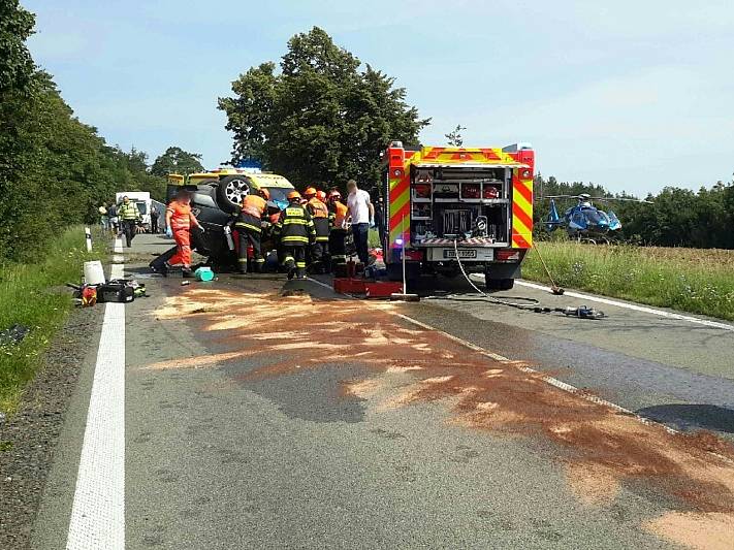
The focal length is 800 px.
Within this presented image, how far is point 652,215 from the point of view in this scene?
51.7m

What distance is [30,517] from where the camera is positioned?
371cm

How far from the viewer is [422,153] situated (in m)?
12.7

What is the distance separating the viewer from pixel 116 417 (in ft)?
17.7

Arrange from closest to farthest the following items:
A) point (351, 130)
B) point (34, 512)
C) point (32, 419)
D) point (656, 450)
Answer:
1. point (34, 512)
2. point (656, 450)
3. point (32, 419)
4. point (351, 130)

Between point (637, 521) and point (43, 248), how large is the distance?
17402mm

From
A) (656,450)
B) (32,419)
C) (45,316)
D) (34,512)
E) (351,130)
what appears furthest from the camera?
(351,130)

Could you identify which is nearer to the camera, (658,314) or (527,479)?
(527,479)

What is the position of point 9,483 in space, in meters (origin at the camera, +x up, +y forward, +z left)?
(-1.09, 4.15, 1.87)

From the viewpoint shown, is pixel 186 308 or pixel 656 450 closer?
pixel 656 450

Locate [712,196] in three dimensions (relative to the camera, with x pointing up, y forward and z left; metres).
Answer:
(4.89, 49.72, -21.52)

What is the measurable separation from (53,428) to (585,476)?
3.33 m

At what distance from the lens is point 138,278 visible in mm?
15728

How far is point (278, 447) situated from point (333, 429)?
0.48 meters

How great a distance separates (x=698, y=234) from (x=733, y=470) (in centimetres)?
4789

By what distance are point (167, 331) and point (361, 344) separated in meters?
2.46

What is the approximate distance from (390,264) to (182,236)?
4.54 m

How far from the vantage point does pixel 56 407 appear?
5.69m

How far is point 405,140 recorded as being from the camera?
35.6m

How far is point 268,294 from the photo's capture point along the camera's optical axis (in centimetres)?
1273

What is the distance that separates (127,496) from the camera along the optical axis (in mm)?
3980

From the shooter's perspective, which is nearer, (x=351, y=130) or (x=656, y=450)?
(x=656, y=450)

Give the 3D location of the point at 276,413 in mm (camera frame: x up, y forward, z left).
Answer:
(-953, 5479, 626)
